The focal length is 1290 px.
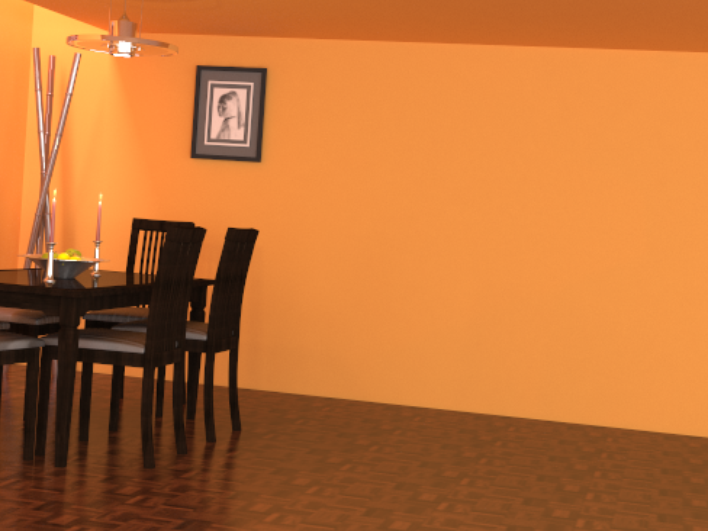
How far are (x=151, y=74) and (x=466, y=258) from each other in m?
1.82

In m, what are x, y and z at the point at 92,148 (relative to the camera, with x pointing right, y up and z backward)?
(-1.32, 0.59, -6.47)

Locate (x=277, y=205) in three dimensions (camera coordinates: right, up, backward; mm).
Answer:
(-370, 292, -6236)

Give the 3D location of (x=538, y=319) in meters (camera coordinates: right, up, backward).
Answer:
(0.85, -0.25, -5.94)

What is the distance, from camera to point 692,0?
4.53 metres

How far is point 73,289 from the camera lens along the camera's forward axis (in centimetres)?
413

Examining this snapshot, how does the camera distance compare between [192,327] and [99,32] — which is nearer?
[192,327]

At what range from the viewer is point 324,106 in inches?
243

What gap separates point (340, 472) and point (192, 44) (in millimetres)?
2746

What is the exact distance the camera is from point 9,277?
449 cm

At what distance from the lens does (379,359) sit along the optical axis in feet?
20.1

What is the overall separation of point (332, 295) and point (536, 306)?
38.3 inches

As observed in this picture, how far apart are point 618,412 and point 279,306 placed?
168cm

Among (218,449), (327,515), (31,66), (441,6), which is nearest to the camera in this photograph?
(327,515)

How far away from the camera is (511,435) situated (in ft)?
17.8

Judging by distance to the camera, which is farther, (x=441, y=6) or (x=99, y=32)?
(x=99, y=32)

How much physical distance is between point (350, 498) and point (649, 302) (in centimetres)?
233

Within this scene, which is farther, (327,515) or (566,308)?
(566,308)

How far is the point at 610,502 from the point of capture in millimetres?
4204

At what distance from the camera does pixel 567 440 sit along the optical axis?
541 cm

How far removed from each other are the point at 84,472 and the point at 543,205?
2.68 metres

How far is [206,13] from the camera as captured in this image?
221 inches

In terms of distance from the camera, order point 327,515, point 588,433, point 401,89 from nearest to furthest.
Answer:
1. point 327,515
2. point 588,433
3. point 401,89
